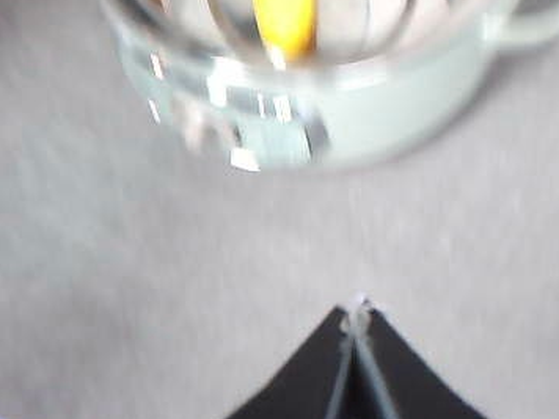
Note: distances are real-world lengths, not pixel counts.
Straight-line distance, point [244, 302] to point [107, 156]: 5.2 in.
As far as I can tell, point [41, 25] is 19.8 in from the camera.
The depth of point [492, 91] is 18.2 in.
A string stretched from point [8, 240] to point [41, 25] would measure 5.9 in.
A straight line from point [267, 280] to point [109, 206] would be 4.4 in long.
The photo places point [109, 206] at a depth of 18.2 in.
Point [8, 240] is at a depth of 18.2 in.
